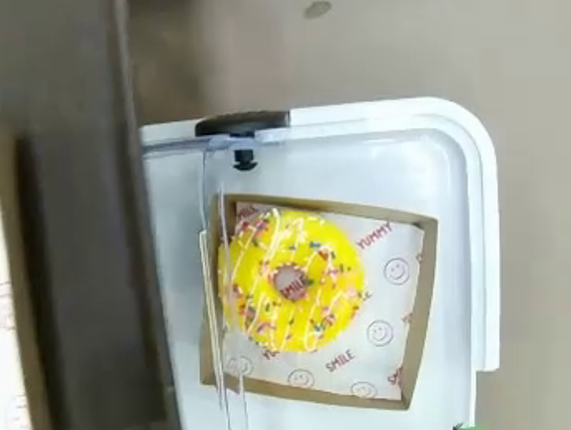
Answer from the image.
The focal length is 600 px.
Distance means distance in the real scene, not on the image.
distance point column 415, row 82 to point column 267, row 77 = 98 mm.
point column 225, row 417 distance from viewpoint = 422 mm.
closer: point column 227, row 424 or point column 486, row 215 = Point column 486, row 215.
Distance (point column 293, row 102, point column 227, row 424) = 234 mm.
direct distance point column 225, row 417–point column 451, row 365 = 168 mm.
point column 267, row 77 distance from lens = 395 mm.
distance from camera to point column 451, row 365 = 397 mm.
